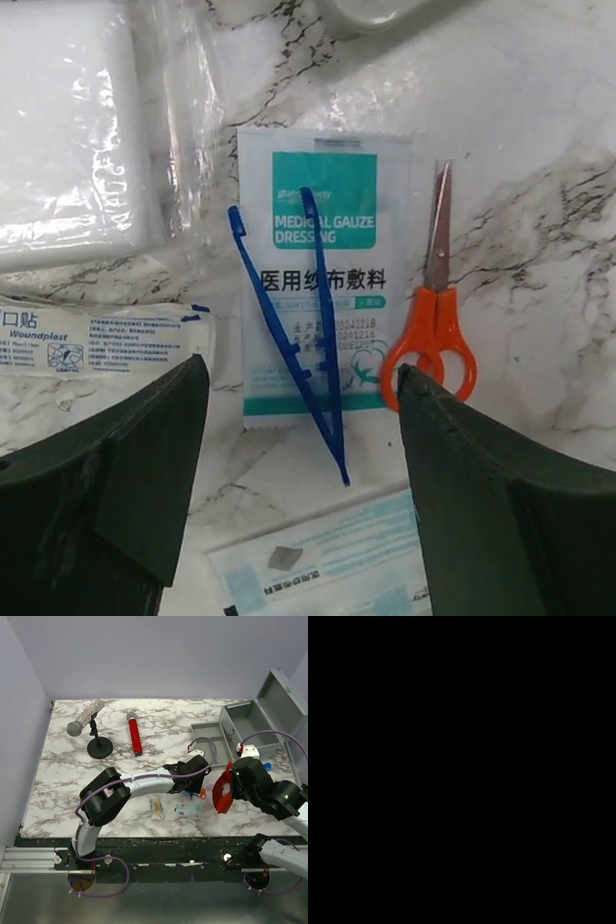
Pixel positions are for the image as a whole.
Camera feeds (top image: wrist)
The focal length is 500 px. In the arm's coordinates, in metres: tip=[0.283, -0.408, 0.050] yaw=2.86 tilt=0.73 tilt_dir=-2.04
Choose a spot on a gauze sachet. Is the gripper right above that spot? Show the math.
Gauze sachet: at (361, 276)
Going straight down, the gripper lands at: (286, 353)
Error right in the picture ~ 0.027 m
Error up in the picture ~ 0.026 m
Picture right, in the arm's axes = (cos(yaw), sin(yaw)) = (cos(2.86), sin(2.86)) = (-0.961, 0.278)
Picture up, in the arm's axes = (-sin(yaw), cos(yaw)) = (-0.278, -0.961)
Move = error right * picture right + error up * picture up = 0.027 * (-0.961, 0.278) + 0.026 * (-0.278, -0.961) = (-0.033, -0.017) m
Target = tip + move = (0.283, -0.408) + (-0.033, -0.017) = (0.250, -0.425) m
Length of the move = sqrt((-0.033)**2 + (-0.017)**2) = 0.037 m
Lined up (within 0.02 m)? 0.037 >= 0.02, so no
